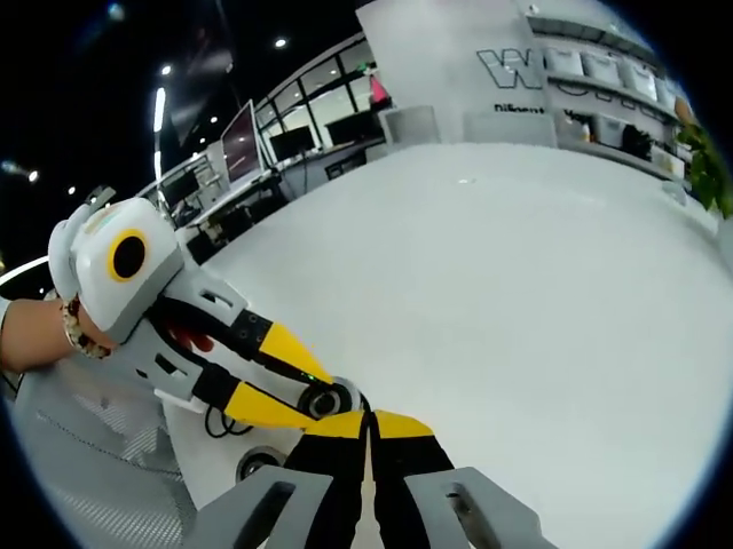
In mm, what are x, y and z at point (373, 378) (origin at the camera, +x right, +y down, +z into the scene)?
(3, 57, 155)

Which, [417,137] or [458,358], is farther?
[417,137]

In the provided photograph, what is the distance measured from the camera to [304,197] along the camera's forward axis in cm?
64.8

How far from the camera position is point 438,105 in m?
1.726

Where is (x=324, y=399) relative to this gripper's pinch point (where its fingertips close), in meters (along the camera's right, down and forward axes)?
(-0.030, 0.000, 0.003)

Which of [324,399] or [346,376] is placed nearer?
[324,399]

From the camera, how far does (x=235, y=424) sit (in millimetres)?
146

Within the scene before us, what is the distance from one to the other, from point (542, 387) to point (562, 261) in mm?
141

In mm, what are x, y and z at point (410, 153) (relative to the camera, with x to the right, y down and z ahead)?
(157, -525, 802)

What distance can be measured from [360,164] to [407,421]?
2.360 metres

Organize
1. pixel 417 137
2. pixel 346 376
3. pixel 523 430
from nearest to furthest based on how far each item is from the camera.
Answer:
1. pixel 523 430
2. pixel 346 376
3. pixel 417 137

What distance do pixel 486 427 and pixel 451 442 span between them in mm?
21

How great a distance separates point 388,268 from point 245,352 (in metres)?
0.165

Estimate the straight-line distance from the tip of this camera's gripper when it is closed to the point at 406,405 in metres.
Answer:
0.021

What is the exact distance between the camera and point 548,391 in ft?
0.349

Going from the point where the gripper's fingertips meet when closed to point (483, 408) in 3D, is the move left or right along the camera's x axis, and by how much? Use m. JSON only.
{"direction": "right", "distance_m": 0.061}

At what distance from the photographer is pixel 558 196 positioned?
28.5cm

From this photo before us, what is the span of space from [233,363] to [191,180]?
3.742 m

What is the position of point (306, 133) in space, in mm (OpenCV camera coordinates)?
(-729, -1846, 2304)

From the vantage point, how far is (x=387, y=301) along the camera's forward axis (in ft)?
0.687

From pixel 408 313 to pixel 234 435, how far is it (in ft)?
0.557

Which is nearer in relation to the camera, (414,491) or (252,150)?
(414,491)

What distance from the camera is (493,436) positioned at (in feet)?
0.332

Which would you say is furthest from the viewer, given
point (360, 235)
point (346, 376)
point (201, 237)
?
point (201, 237)

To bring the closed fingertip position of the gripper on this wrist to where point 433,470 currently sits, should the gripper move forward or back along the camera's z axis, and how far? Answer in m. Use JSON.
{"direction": "back", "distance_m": 0.069}

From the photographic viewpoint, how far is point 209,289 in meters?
0.131

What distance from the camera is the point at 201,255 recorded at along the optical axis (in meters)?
2.885
